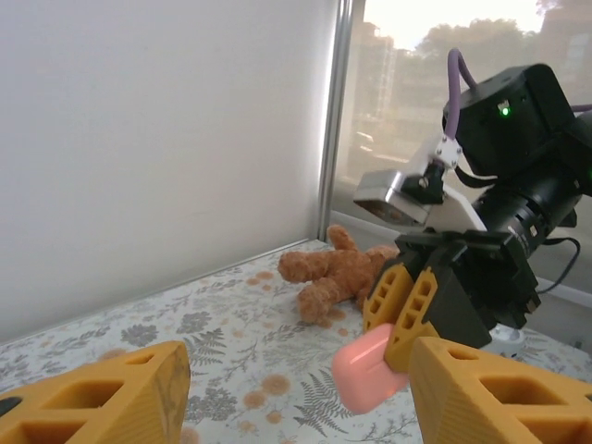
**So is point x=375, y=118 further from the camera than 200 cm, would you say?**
No.

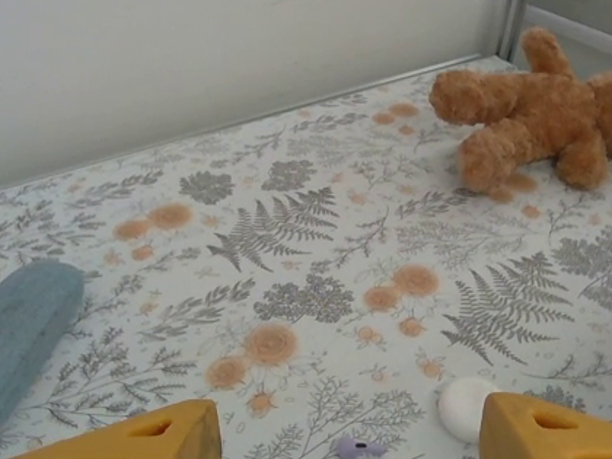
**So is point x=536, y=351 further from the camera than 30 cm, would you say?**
Yes.

